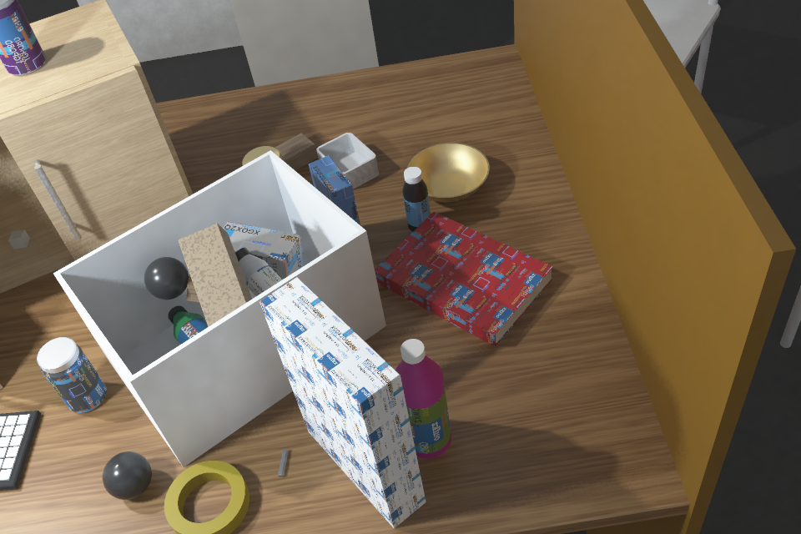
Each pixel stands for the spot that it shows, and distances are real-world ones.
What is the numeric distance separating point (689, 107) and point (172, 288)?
78.3cm

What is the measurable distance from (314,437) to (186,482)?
0.190 m

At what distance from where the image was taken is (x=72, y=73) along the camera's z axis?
1.352 metres

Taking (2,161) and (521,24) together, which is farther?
(521,24)

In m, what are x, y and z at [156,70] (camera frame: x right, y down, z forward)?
(-1.045, -0.841, 3.539)

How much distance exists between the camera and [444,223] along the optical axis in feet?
4.749

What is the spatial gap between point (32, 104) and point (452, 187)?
2.386 ft

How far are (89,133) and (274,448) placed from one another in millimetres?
609

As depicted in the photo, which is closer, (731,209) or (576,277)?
(731,209)

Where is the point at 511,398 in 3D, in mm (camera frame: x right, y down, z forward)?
(164, 195, 1226)

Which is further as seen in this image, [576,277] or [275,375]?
[576,277]

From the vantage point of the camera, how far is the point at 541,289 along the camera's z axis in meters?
1.357

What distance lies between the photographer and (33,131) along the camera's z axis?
1323 millimetres

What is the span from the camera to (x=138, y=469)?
45.43 inches

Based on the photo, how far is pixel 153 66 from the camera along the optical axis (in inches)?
140.34

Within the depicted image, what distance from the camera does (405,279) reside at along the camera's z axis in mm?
1368

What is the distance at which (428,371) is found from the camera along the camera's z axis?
41.63 inches
